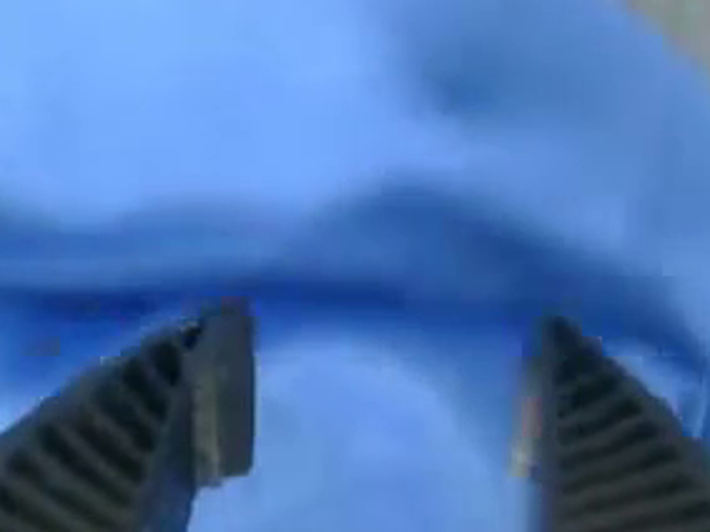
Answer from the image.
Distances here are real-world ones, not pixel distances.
**Now find how far point (114, 252) is from point (224, 196).**
Approx. 1.9 cm

**Tell me: point (101, 530) or point (76, 16), which is nearer the camera?**
Point (101, 530)

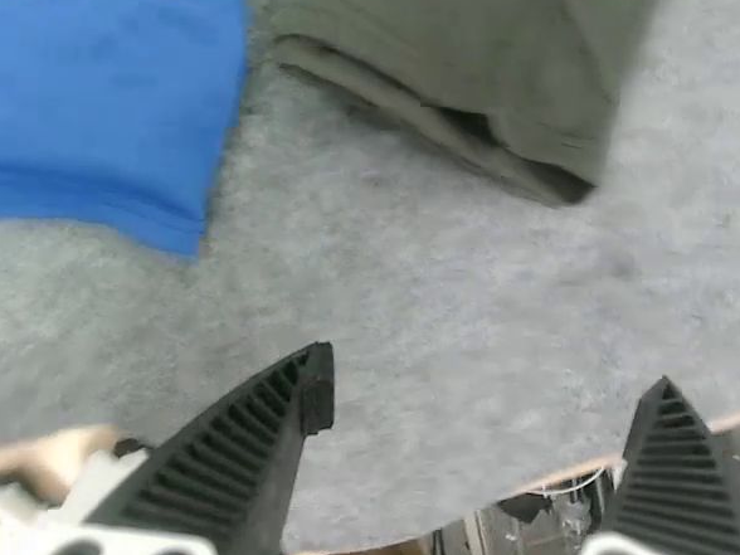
**Now find how far point (142, 253) is from point (702, 191).**
Approx. 27.6 cm

**Tell me: point (702, 191) or point (553, 188), which is nearer the camera?**
Point (553, 188)

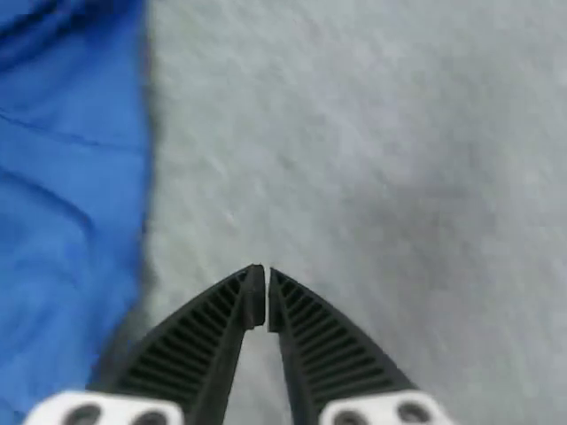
**Now find how far point (381, 58) is from point (470, 361).**
Approx. 20.5 cm

**Tell me: point (470, 361) or point (23, 288), which is nearer the camera?**
Point (23, 288)

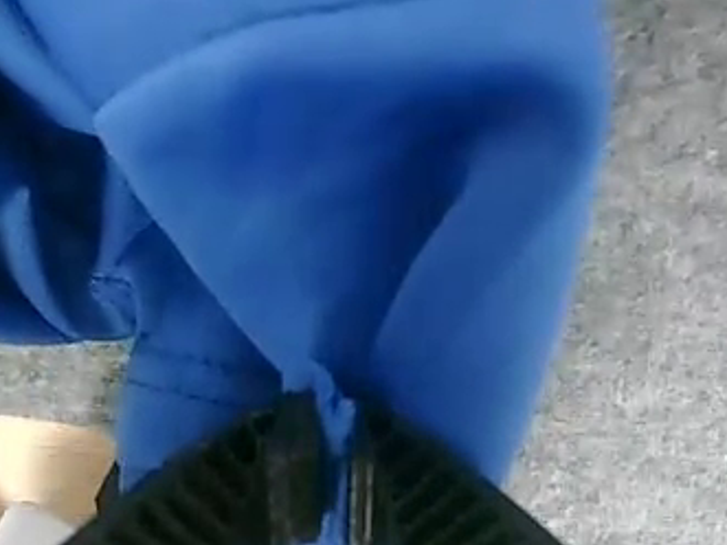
**Now find how far point (31, 480) is from point (638, 462).**
Approx. 13.0 cm

**Tell me: point (638, 462) or point (609, 29), which is nearer the camera?**
Point (609, 29)

